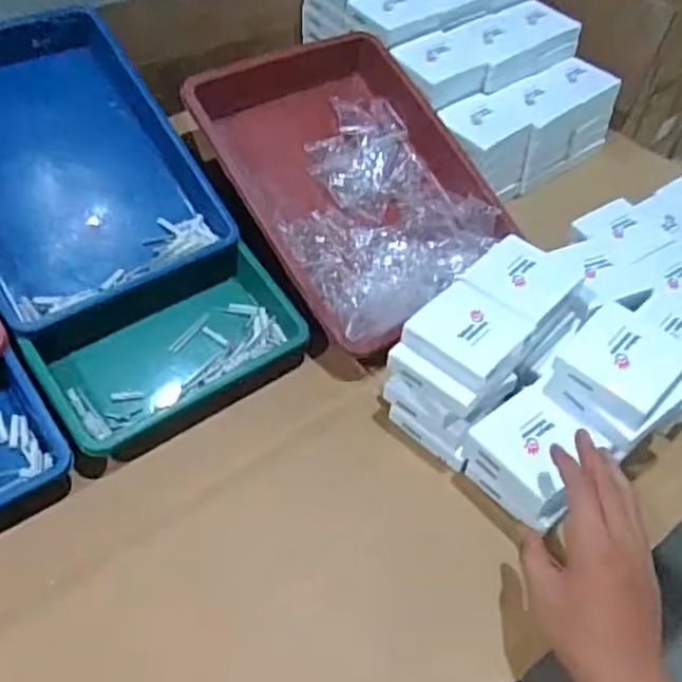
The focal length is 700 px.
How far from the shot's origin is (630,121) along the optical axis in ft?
5.64

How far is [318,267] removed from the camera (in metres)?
0.73

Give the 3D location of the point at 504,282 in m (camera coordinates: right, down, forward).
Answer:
(0.149, -0.054, 0.640)

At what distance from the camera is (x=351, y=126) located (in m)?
0.81

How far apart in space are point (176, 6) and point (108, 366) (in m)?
0.49

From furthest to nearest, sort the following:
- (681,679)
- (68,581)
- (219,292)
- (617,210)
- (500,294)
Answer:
(681,679)
(617,210)
(219,292)
(500,294)
(68,581)

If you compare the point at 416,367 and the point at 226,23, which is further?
the point at 226,23

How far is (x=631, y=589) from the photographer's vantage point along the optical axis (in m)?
0.46

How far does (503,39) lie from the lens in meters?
0.85

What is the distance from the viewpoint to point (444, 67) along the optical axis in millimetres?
820

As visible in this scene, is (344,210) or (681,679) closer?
(344,210)

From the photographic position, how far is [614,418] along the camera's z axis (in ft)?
1.89

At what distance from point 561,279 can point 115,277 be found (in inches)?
16.99

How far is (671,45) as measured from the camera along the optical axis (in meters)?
1.62

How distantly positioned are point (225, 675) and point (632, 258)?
1.891 feet

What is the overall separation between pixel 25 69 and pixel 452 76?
469mm

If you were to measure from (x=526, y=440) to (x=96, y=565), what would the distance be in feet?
1.20

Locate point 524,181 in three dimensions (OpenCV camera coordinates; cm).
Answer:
(23.1, -20.1, 88.1)

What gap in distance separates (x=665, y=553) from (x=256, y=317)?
101.9cm

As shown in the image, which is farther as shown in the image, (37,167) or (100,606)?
(37,167)

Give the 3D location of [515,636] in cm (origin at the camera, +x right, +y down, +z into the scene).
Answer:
(13.4, 22.7, 53.8)

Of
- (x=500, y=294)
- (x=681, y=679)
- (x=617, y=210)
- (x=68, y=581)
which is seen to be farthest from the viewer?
(x=681, y=679)

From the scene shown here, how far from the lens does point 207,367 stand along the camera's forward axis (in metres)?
0.68
